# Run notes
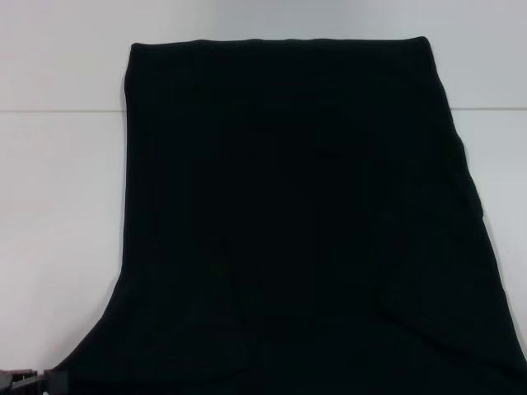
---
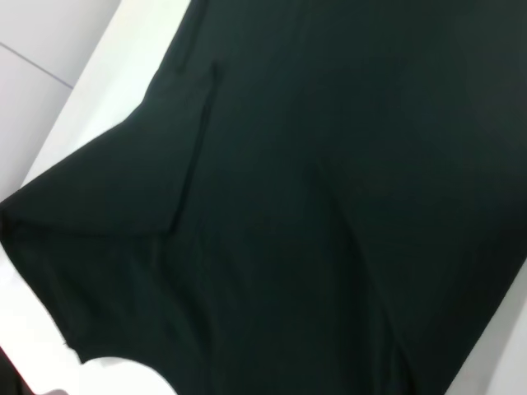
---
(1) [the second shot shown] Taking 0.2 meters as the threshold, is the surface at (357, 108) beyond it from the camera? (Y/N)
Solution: Y
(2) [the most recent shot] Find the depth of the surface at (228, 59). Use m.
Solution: approx. 0.491 meters
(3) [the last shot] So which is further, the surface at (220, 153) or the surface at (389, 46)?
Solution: the surface at (220, 153)
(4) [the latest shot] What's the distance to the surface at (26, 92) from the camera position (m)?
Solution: approx. 0.854 meters
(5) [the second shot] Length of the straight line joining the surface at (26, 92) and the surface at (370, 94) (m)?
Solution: approx. 0.701 meters
